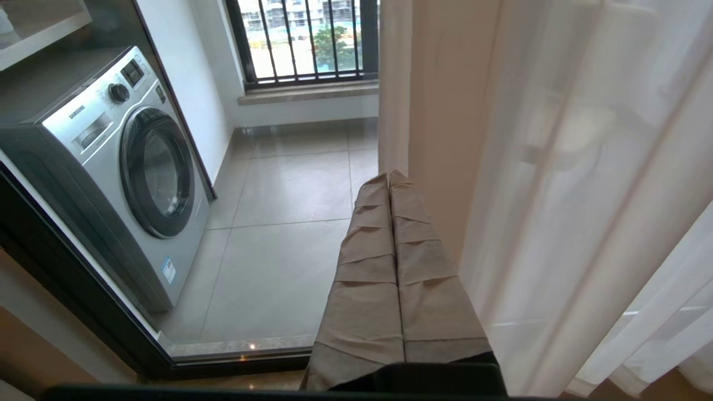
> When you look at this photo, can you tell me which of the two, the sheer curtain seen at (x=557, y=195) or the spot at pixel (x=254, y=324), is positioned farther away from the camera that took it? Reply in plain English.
The more distant is the spot at pixel (x=254, y=324).
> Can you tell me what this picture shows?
It shows a tiled balcony or utility area with a front-loading appliance on the left, a barred window at the back, curtains on the right, and a gripper with two long, brown fabric-covered fingers in the foreground.
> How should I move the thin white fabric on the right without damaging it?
Grasp it gently and slide it sideways without tugging, since sheer fabric can snag or tear.
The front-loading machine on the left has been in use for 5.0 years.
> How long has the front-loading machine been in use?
5.0 years
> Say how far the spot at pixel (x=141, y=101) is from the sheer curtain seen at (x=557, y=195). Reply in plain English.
I'd say 47.3 inches.
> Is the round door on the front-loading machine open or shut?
The round door is shut.
